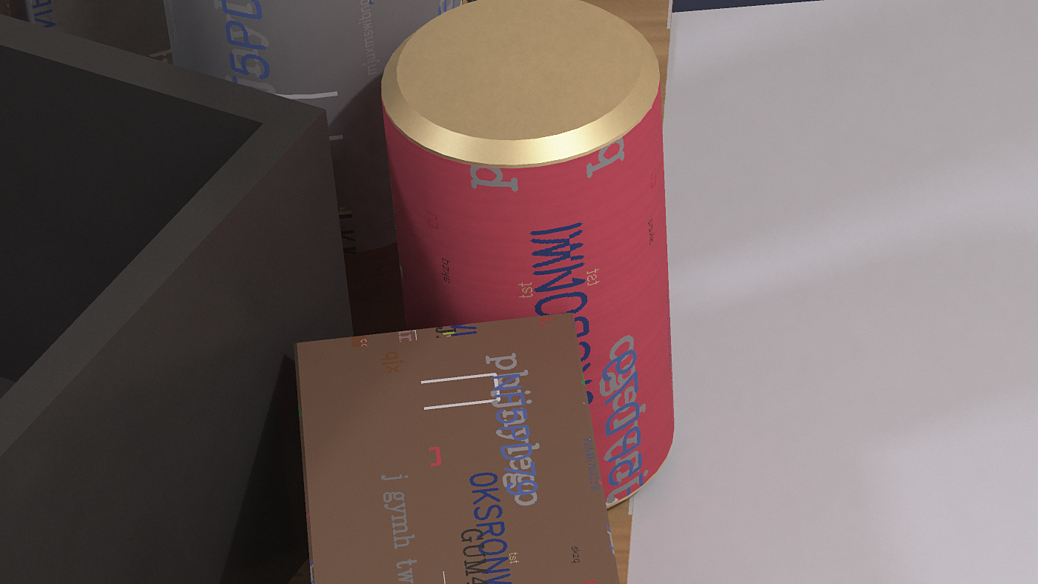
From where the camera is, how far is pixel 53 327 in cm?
86.2

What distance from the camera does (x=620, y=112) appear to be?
766 mm

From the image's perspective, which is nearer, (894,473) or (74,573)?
(74,573)

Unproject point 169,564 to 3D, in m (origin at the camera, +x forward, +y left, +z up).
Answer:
(0.769, 0.081, -0.063)

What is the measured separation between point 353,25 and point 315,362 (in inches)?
3.55

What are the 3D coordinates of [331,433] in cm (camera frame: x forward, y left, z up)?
(75.9, 4.3, -3.2)

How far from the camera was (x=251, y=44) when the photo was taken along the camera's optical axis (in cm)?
81.8

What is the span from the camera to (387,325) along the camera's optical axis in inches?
34.58

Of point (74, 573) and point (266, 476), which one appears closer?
point (74, 573)

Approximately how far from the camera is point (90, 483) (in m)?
0.726

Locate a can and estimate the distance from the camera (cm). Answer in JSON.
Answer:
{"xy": [541, 199], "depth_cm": 76.5}

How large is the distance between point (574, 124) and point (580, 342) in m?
0.061

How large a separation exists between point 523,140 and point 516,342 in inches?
2.00

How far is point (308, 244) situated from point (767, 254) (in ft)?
0.575

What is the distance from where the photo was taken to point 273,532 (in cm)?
81.2

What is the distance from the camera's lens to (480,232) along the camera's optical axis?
30.43 inches

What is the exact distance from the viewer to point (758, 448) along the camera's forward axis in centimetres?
85.6

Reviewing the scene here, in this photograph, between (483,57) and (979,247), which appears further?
(979,247)
